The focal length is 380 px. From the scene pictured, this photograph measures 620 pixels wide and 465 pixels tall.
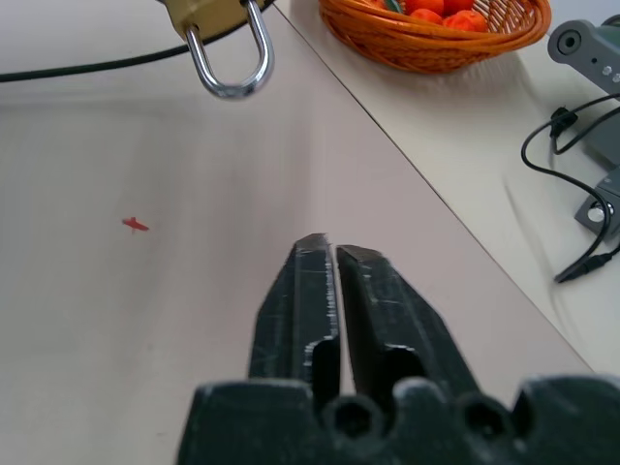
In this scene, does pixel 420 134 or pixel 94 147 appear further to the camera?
pixel 420 134

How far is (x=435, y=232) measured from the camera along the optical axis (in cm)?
28.8

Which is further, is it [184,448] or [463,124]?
[463,124]

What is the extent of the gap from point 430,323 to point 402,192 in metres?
0.247

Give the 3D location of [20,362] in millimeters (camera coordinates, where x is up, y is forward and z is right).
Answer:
(-61, 175, -132)

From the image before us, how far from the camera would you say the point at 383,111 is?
1.162 ft

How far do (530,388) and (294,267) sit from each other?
0.044 m

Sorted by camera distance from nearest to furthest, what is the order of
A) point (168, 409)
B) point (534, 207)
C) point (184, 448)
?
point (184, 448) < point (168, 409) < point (534, 207)

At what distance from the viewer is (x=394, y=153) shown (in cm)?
32.7

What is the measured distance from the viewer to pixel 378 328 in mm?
65

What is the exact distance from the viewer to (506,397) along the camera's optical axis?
0.741ft

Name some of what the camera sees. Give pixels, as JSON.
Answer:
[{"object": "small golden-yellow brass padlock", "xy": [208, 15]}]

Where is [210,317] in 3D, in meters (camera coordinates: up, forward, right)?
(-0.047, 0.209, -0.052)

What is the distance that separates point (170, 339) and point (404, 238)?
170mm

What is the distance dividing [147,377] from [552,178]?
37.4 centimetres

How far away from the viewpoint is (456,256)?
0.280 m

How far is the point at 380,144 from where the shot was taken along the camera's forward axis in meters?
0.329

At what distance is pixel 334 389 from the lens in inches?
2.57
